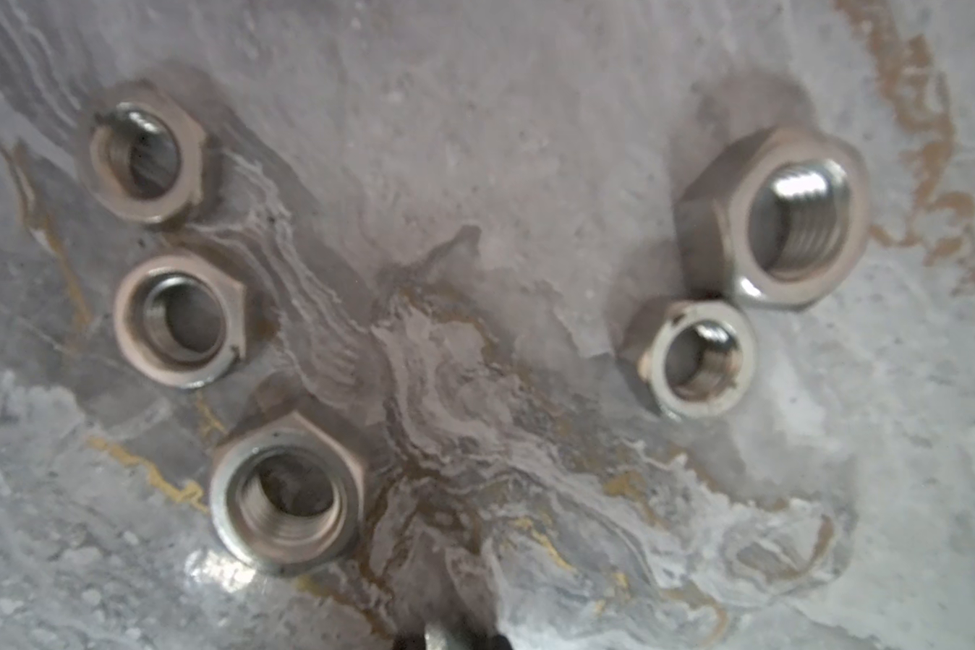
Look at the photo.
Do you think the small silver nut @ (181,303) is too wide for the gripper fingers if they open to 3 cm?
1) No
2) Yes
1
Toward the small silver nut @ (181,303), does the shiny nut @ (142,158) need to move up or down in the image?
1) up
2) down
2
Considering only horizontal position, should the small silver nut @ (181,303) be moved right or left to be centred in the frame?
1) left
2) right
2
